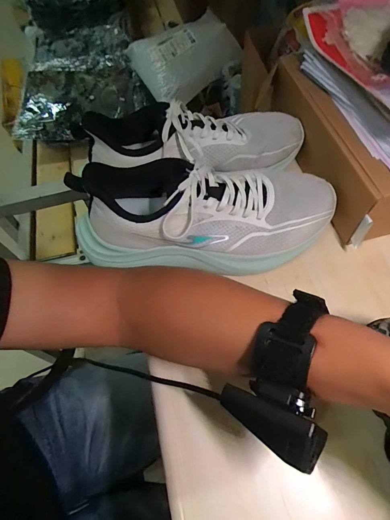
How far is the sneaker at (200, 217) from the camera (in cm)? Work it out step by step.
Edge pixels: (63, 183), (337, 201)
True span across the line of sight ≈ 28.7 cm
Apparent span = sqrt((337 - 63)^2 + (201 - 183)^2) = 275 px
Focal length ≈ 310 px
Distance from the camera = focal length * true span / apparent span = 310 * 28.7 / 275 = 32.4 cm
